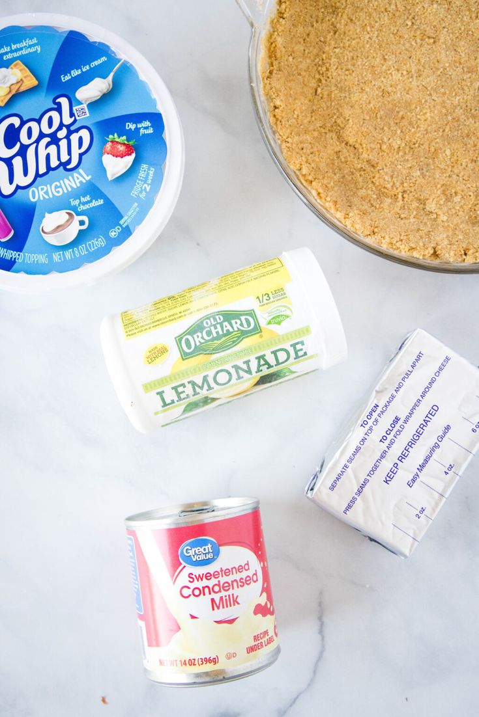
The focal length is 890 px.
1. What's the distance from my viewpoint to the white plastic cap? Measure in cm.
Roughly 48.2 cm.
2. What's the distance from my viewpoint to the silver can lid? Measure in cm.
Roughly 47.7 cm.
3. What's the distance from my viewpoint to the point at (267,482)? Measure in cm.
Roughly 54.9 cm.
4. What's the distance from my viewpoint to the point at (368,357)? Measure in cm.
Roughly 55.0 cm.
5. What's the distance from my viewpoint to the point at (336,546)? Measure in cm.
Roughly 54.8 cm.
